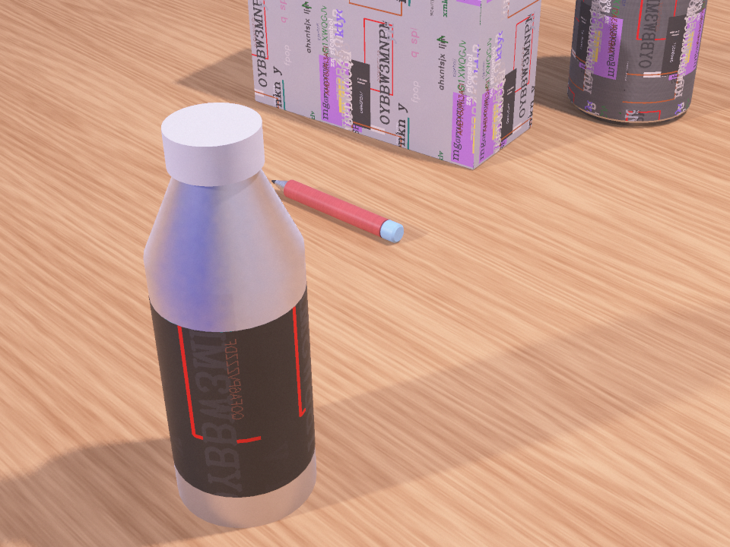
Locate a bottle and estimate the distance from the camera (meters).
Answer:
[231,323], 0.337 meters

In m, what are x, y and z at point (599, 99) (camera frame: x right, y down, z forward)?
(0.137, -0.102, 0.642)

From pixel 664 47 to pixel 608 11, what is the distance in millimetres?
37

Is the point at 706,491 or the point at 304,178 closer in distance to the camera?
the point at 706,491

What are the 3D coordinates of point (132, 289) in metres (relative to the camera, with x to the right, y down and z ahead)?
(-0.108, 0.007, 0.512)

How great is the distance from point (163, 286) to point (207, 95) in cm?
37.6

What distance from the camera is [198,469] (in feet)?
1.231

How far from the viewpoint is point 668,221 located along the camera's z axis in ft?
1.822

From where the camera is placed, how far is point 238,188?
12.89 inches

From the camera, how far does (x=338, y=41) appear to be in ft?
2.029

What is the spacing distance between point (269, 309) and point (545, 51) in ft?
1.510

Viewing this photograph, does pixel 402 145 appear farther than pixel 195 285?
Yes

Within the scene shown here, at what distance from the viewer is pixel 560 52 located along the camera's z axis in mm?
742

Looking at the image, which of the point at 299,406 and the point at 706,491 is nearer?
the point at 299,406

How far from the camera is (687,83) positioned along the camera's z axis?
64.0 centimetres

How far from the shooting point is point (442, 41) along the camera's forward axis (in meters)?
0.575

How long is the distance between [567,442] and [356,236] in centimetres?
17.3

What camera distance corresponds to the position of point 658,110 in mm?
638
